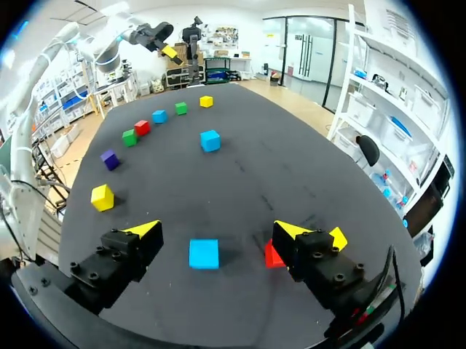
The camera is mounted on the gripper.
The distance from the camera to the small blue cube at pixel (211, 142) comes out to two hundred ninety-seven millimetres.
Comparing the green cube at pixel (129, 137) and the purple cube at pixel (109, 158), the smaller distance from the camera belongs to the purple cube.
Along the camera's viewing axis, the yellow cube at pixel (103, 195) is one hundred eighty-five millimetres out.
A straight line from the small blue cube at pixel (211, 142) to the purple cube at pixel (109, 158) would be two hundred nineteen millimetres long.
The estimated width of the small blue cube at pixel (211, 142) is thirty-seven millimetres.
